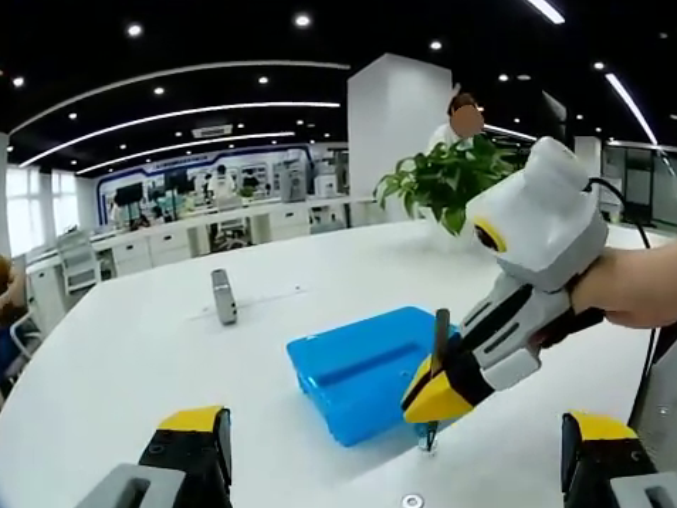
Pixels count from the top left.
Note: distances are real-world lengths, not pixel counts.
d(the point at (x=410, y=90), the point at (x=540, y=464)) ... 3.34 m
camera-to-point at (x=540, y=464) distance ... 0.15 m
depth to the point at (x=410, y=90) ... 2.81 m
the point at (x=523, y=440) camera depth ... 0.18 m
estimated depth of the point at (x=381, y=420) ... 0.22 m
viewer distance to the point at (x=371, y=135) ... 3.18 m
